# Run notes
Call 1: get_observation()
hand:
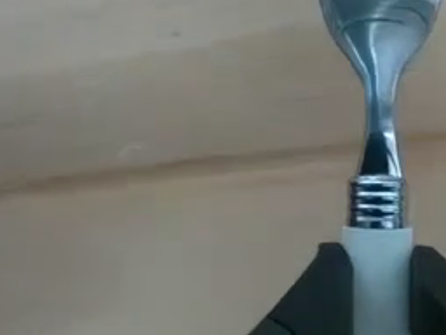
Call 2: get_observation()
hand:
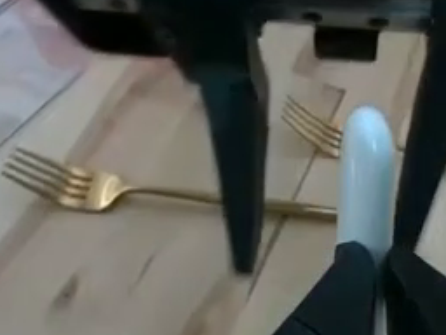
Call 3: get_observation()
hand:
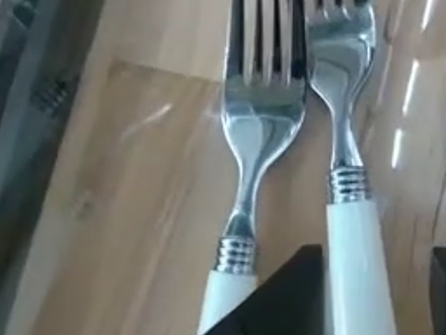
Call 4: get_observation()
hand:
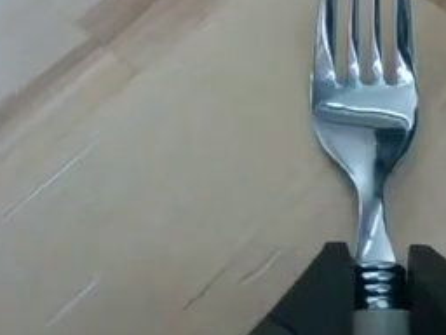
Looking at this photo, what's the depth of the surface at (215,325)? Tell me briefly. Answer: Close to 0.10 meters.
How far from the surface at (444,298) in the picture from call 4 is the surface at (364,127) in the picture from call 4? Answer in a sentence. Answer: My estimate is 0.04 meters.
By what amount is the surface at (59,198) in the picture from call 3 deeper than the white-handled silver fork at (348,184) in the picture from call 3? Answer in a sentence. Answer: It's 0.03 meters deeper.
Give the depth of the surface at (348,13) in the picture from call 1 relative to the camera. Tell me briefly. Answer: Close to 0.10 meters.
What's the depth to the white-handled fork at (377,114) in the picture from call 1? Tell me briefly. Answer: About 0.10 meters from the camera.
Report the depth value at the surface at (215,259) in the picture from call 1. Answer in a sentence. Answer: The camera is 0.15 meters from the surface at (215,259) in the picture from call 1.
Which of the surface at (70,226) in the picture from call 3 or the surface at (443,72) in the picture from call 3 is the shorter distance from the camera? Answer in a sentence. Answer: The surface at (443,72) in the picture from call 3 is nearer the lens.
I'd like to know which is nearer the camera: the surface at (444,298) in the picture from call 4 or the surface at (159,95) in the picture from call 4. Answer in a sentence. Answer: The surface at (444,298) in the picture from call 4 is closer to the camera.
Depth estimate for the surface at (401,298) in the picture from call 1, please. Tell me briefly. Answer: Maybe 0.09 meters.
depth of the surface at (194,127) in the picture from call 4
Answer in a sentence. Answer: That's 0.12 meters.
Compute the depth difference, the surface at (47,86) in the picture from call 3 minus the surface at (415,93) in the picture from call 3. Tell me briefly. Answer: Around 0.03 meters deeper.
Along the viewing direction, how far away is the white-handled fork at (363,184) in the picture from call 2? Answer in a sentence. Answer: I'd say 0.11 meters.
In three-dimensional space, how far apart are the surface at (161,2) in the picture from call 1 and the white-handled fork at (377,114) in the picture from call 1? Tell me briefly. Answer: Close to 0.07 meters.
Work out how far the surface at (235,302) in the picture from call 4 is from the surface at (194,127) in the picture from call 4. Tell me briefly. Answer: Around 0.04 meters.
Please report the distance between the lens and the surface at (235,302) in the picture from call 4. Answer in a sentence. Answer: It's about 0.10 meters away.
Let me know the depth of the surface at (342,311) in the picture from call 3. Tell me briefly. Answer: Roughly 0.13 meters.
